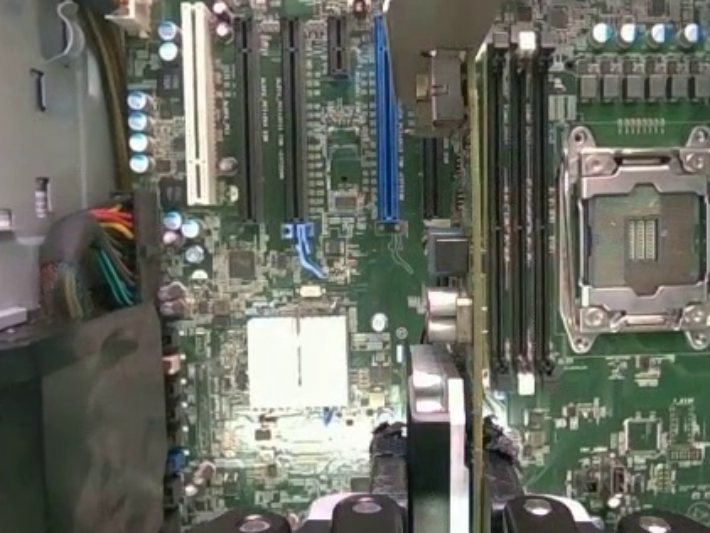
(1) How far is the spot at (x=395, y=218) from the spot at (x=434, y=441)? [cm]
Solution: Somewhere around 18.2 centimeters.
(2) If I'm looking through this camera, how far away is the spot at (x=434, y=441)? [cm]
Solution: Depth: 13.3 centimeters.
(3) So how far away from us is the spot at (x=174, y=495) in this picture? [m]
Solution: Somewhere near 0.323 meters.
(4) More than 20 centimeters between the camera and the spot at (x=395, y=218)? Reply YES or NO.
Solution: YES
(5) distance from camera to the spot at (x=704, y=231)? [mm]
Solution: The depth is 295 millimeters.
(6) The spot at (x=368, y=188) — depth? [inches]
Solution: Estimated at 12.2 inches.
